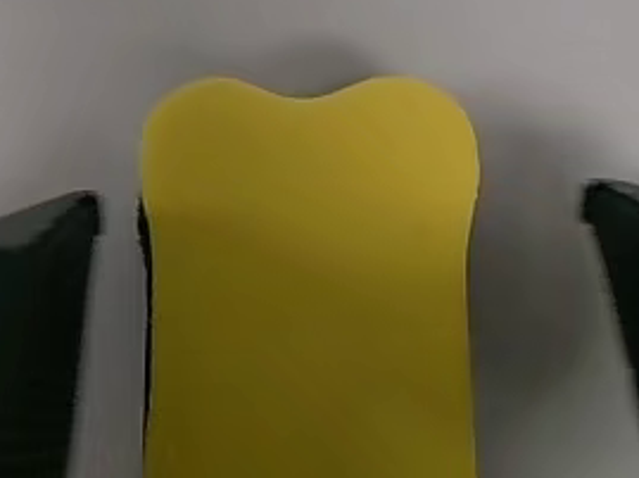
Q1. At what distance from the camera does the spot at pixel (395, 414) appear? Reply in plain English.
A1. The distance between the camera and the spot at pixel (395, 414) comes out to 95 mm.

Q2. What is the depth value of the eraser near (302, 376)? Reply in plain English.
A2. From the lens, the eraser near (302, 376) is about 94 mm away.

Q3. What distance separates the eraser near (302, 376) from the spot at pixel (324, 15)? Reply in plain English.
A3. The vector from the eraser near (302, 376) to the spot at pixel (324, 15) has a length of 46 mm.

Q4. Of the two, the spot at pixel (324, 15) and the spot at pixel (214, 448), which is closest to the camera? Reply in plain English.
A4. Between the spot at pixel (324, 15) and the spot at pixel (214, 448), the one more in the foreground is the spot at pixel (214, 448).

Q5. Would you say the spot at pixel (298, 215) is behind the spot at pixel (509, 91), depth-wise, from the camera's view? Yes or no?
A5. no

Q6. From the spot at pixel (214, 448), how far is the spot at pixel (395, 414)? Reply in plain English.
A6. The spot at pixel (395, 414) lies at a distance from the spot at pixel (214, 448) of about 18 mm.

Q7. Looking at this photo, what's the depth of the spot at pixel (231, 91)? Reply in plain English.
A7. The range from the camera to the spot at pixel (231, 91) is 96 mm.

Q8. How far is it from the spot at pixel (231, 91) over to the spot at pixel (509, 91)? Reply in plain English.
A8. The straight-line distance between the spot at pixel (231, 91) and the spot at pixel (509, 91) is 39 mm.

